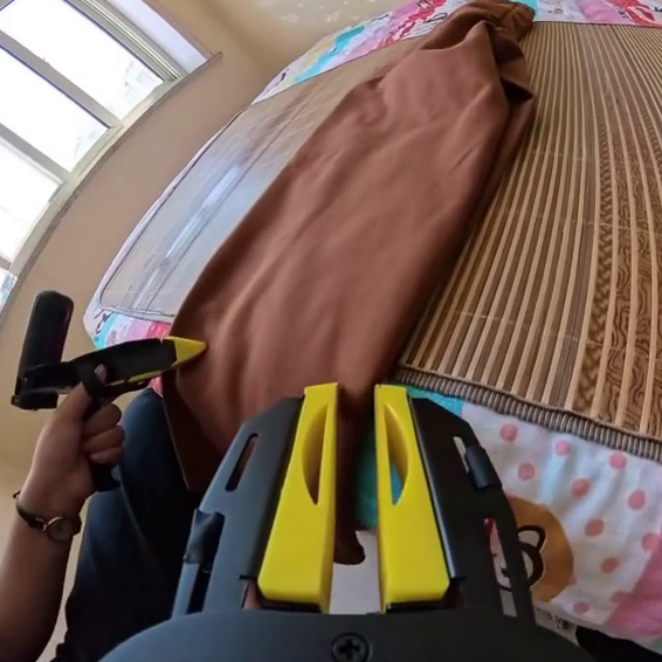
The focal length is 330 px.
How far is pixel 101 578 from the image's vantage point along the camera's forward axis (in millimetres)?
208

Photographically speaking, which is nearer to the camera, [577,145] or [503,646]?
[503,646]

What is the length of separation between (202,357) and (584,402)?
0.800 feet

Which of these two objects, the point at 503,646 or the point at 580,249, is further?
the point at 580,249

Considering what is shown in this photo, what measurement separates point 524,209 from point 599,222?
4.6 cm

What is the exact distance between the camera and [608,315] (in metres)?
0.118

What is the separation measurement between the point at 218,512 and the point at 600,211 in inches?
9.10

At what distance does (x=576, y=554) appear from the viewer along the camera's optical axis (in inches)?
3.23

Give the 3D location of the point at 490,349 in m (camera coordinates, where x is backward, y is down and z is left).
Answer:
(-0.141, 0.006, -0.074)

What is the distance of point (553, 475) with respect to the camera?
0.328 feet

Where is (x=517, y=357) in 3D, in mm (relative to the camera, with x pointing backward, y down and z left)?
(-133, 9, -83)

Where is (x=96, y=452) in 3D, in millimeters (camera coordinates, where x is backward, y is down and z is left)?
(-225, 92, 201)

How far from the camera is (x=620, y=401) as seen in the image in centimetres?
9.8

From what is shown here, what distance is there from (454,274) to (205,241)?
1.293 feet

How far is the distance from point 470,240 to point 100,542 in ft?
1.352

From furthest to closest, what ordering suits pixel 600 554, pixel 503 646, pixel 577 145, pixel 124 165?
pixel 124 165 → pixel 577 145 → pixel 600 554 → pixel 503 646

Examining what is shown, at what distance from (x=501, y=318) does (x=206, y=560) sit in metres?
0.153

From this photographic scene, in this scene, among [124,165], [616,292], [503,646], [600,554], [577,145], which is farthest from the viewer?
[124,165]

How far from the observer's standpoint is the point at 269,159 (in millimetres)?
503

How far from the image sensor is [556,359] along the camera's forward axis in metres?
0.122

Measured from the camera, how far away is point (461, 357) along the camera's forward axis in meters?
0.147

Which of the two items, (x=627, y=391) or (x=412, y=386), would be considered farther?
(x=412, y=386)

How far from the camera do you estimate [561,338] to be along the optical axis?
12.6 cm
